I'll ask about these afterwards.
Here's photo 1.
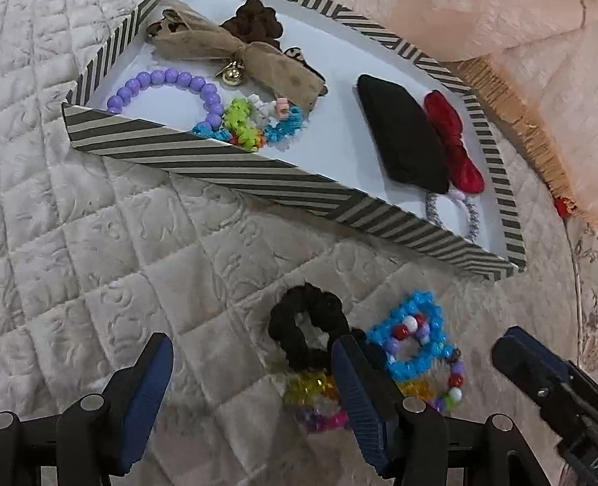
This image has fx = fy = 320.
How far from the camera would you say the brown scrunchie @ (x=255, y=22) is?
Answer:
20.0 centimetres
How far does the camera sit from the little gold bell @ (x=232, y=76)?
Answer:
18.5 centimetres
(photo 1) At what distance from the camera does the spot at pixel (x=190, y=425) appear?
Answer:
11.3 centimetres
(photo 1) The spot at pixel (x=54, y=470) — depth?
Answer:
7.8 centimetres
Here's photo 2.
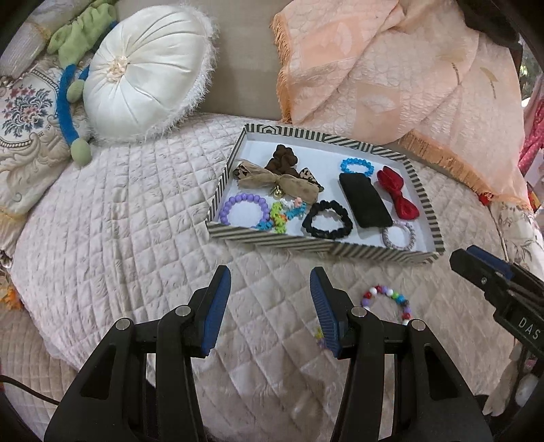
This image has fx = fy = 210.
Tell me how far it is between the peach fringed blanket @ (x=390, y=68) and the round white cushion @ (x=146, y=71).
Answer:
49.7 centimetres
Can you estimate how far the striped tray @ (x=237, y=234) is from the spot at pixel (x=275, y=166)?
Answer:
13.2 centimetres
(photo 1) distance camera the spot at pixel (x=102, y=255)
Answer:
12.4 centimetres
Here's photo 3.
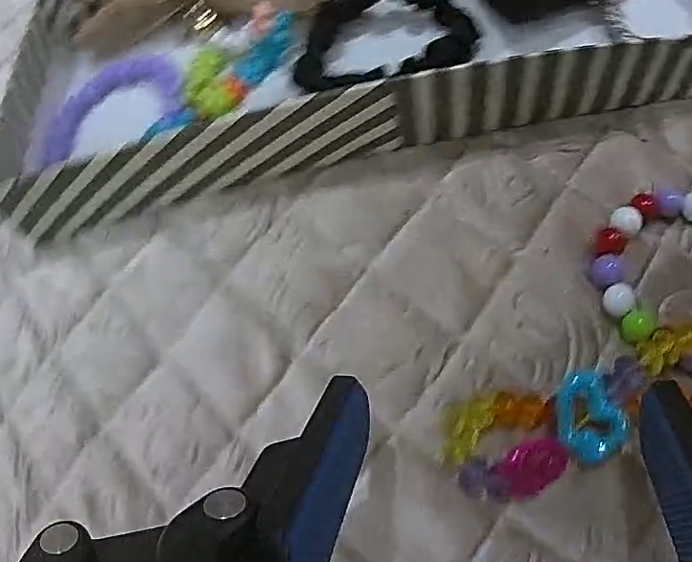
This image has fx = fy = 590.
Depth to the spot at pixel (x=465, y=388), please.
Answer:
15.5 centimetres
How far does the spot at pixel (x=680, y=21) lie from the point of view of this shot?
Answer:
19.6 centimetres
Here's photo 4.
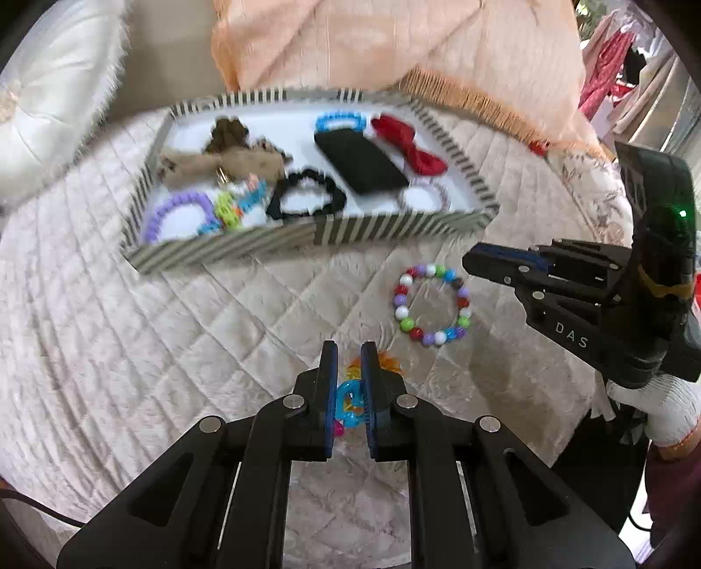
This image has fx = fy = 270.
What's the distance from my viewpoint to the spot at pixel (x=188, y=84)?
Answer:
30.1 centimetres
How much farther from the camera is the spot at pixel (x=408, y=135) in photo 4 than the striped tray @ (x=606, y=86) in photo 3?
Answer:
11.6 centimetres
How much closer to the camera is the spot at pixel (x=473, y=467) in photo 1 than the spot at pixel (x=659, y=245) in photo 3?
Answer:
10.0 centimetres
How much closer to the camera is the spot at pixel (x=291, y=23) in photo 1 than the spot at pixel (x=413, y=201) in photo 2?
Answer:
5.5 centimetres
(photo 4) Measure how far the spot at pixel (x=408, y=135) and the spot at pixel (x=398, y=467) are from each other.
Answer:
33.6 centimetres
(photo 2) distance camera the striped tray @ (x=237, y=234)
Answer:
23.8 centimetres
